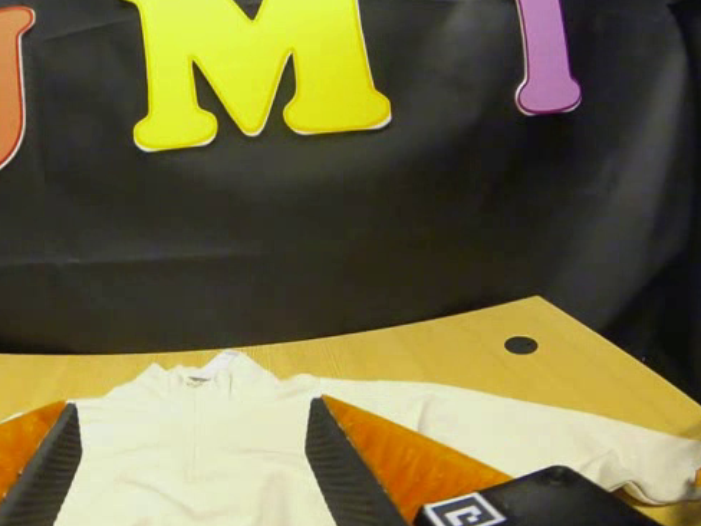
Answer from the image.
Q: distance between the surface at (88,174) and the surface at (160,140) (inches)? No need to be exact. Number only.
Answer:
5
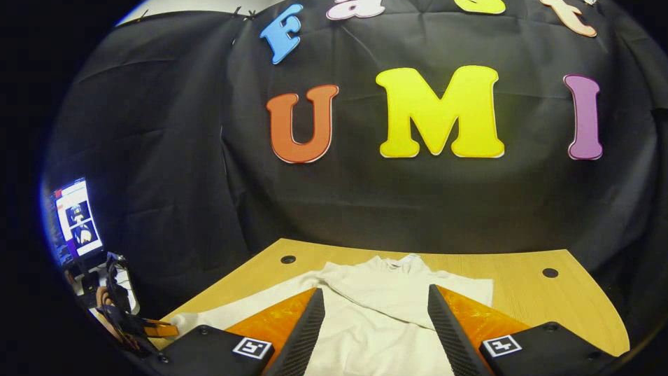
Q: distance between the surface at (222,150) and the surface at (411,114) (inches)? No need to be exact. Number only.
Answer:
32
